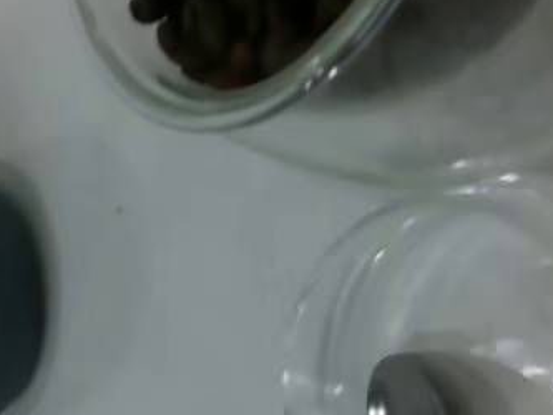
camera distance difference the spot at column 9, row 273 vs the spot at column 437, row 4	0.095 metres.
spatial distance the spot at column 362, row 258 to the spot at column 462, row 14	0.054 metres.
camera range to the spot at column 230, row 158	0.255 metres.
